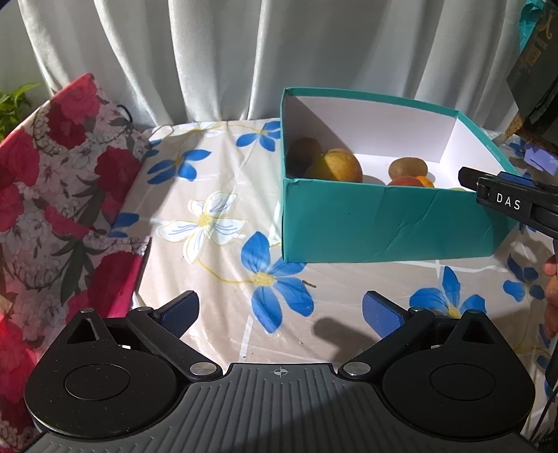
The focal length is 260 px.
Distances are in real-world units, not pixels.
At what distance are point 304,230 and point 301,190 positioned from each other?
0.150 feet

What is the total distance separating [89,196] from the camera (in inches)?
10.94

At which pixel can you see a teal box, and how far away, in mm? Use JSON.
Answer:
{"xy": [384, 223], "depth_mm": 214}

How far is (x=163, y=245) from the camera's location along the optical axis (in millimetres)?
283

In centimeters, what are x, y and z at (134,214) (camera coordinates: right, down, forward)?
(-19.6, -2.1, 31.6)

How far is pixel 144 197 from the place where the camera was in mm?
336

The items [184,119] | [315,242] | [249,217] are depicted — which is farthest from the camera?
[184,119]

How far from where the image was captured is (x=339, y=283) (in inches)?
9.90

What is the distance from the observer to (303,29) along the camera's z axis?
13.15 inches

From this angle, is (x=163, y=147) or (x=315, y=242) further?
(x=163, y=147)

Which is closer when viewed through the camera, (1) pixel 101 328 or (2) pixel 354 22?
(1) pixel 101 328

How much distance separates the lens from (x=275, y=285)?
251 mm

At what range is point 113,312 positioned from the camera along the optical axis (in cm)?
22.3

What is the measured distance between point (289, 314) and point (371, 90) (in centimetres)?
45.6

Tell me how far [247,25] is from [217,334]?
438 mm

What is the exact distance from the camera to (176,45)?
327 mm

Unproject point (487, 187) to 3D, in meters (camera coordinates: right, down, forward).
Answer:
(0.147, -0.030, 0.140)

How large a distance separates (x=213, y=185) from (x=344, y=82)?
323mm

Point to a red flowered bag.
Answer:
(52, 191)
